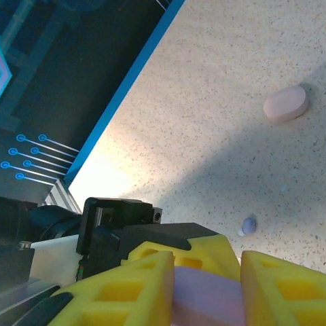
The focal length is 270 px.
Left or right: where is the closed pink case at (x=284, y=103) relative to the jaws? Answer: Right
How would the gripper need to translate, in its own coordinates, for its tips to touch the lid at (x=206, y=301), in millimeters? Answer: 0 mm to the left; 8 mm down; 9 mm back
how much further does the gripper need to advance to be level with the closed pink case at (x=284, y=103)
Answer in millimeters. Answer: 294 mm
